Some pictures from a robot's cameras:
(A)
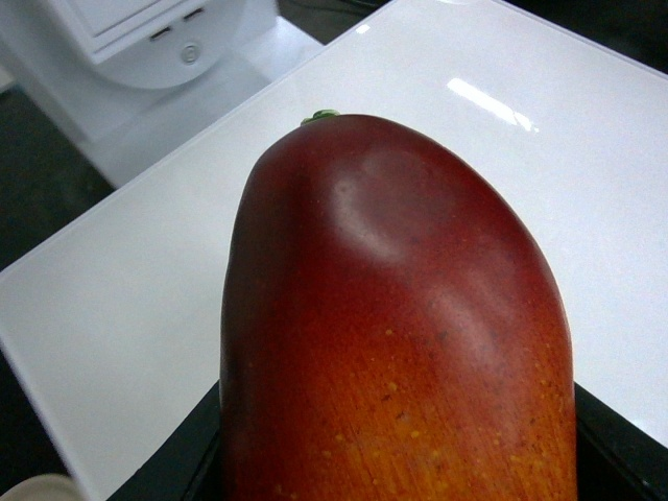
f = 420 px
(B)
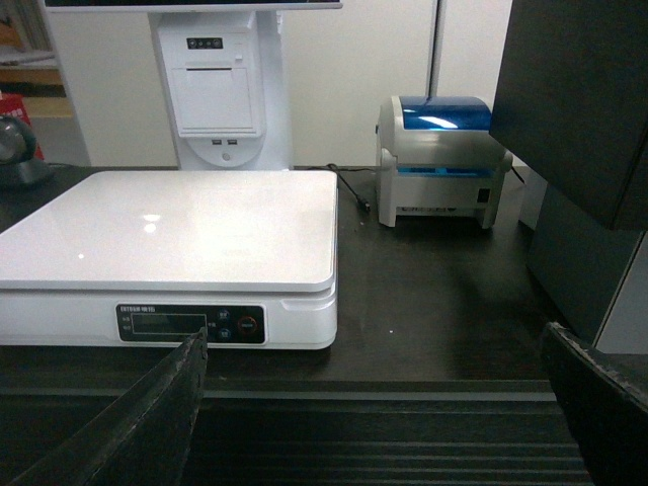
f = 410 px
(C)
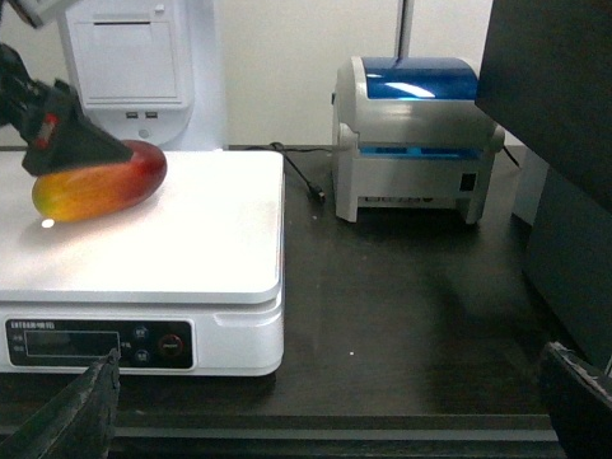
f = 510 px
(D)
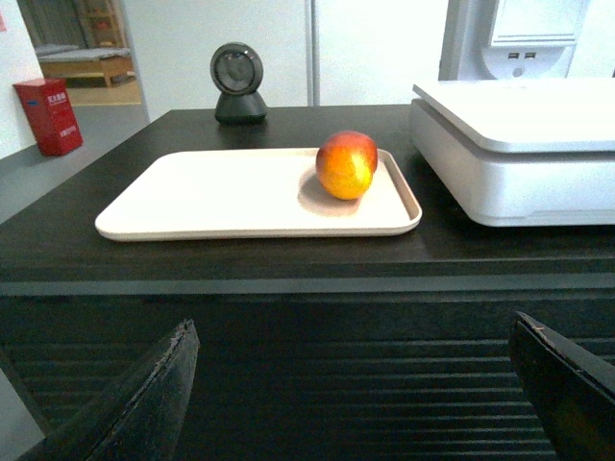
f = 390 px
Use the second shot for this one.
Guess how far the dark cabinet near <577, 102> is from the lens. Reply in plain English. The dark cabinet near <577, 102> sits 30.2 cm from the camera.
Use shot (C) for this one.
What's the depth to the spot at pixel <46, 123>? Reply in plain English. Measured from the camera, the spot at pixel <46, 123> is 34.1 cm away.
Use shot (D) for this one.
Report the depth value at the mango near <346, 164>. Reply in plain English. The depth of the mango near <346, 164> is 37.6 cm.
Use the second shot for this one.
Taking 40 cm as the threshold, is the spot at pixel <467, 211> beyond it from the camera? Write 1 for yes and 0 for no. 1
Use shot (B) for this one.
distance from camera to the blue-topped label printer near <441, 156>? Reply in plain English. The blue-topped label printer near <441, 156> lies at roughly 55.7 cm from the camera.
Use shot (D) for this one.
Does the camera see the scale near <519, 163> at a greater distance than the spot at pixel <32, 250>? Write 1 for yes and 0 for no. 0
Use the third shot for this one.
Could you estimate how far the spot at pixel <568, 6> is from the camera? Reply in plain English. Relative to the camera, the spot at pixel <568, 6> sits at a depth of 34.4 cm.
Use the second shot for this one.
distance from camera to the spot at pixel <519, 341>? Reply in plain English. Looking through the camera, the spot at pixel <519, 341> is about 40.3 cm away.
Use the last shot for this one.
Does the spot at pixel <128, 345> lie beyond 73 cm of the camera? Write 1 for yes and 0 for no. 0
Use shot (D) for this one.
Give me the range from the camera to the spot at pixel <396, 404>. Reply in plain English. The estimated depth of the spot at pixel <396, 404> from the camera is 38.5 cm.
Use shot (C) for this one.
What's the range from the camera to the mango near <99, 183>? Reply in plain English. The camera is separated from the mango near <99, 183> by 39.6 cm.
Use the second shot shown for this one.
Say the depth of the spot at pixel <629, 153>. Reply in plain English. The spot at pixel <629, 153> appears at a camera distance of 24.7 cm.
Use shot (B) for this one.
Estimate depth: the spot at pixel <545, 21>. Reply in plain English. The distance between the lens and the spot at pixel <545, 21> is 35.5 cm.
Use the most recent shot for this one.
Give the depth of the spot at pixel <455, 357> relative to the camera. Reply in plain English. The estimated depth of the spot at pixel <455, 357> from the camera is 35.5 cm.
